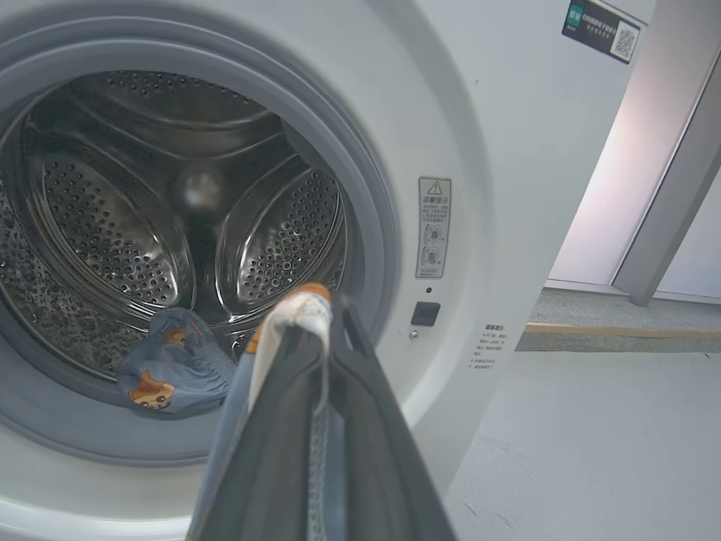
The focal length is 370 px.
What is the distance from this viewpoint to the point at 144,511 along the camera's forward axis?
337 mm

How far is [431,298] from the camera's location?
0.33 meters

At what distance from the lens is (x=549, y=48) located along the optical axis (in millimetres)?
240

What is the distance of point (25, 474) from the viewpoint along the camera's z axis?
0.28 m

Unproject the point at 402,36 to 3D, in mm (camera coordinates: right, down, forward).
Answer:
(25, -140, 220)

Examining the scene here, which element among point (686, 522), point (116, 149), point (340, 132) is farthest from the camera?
point (686, 522)

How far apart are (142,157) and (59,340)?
0.28 meters

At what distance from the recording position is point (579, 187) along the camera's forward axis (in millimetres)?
298

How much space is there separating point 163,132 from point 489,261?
0.46 m

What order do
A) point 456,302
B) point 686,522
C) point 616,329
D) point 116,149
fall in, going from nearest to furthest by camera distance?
point 456,302 → point 116,149 → point 686,522 → point 616,329

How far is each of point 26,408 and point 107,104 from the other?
0.39m

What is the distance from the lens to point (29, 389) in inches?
10.87

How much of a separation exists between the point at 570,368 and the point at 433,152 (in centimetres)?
131.8

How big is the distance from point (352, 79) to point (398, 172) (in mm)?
69

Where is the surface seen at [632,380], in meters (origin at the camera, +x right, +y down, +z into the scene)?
(0.939, 0.383, 1.342)

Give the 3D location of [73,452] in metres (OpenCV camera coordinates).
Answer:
(-0.235, 0.150, 0.286)

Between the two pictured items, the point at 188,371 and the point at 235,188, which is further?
the point at 235,188

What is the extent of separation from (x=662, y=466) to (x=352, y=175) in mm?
1192

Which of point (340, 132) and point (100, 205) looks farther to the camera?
point (100, 205)

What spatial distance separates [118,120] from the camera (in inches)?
18.44

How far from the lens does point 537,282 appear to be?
332 millimetres

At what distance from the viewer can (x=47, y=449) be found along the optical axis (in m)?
0.28
